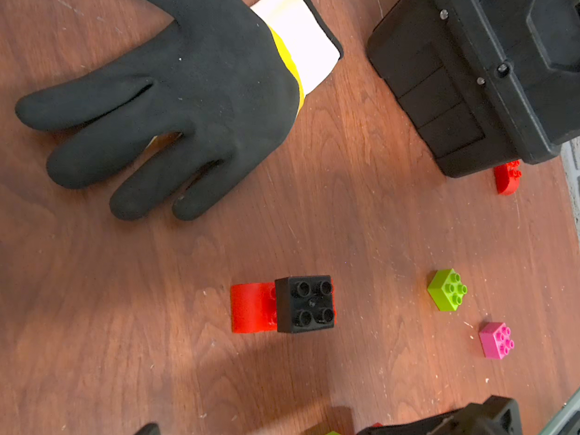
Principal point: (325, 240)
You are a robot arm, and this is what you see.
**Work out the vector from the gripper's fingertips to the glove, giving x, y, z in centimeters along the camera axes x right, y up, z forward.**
(-7.2, 16.7, 13.0)

